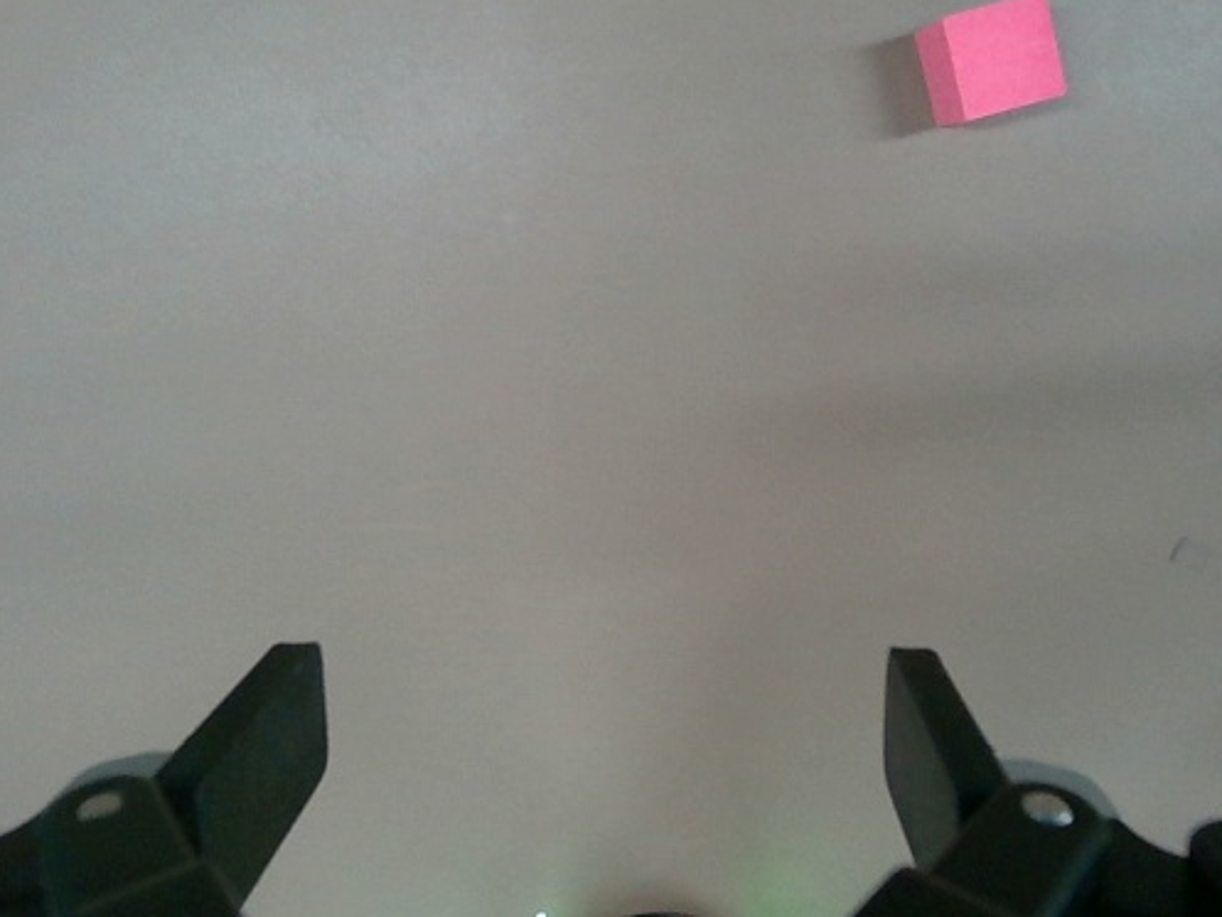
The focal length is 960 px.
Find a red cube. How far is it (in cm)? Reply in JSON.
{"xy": [992, 60], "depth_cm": 52.6}
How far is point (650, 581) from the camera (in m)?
0.645
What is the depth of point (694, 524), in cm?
63.8
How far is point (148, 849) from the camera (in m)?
0.097
